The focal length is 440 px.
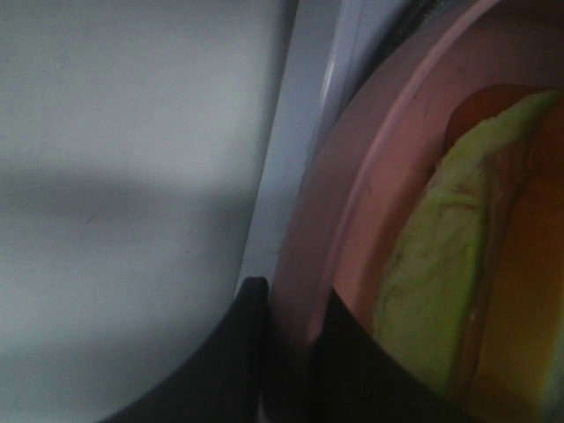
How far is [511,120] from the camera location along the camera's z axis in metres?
0.14

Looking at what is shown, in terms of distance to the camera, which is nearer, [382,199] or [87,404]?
[382,199]

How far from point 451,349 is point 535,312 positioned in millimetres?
28

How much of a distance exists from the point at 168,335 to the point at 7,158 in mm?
94

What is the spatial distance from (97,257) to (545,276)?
15.3cm

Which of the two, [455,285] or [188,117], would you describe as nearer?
[455,285]

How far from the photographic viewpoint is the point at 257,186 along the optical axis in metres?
0.20

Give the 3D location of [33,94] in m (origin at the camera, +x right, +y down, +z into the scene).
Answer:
(-0.083, -0.033, 0.149)

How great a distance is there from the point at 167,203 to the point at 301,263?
0.10 meters

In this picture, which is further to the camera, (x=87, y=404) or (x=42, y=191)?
(x=87, y=404)

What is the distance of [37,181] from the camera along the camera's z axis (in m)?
0.15

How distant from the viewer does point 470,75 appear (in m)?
0.15

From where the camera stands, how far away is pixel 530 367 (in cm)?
13.0

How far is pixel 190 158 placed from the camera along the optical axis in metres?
0.18

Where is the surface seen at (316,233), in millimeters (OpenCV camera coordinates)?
(7, 8, 94)

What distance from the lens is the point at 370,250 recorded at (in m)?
0.15

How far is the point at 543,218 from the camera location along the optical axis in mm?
132
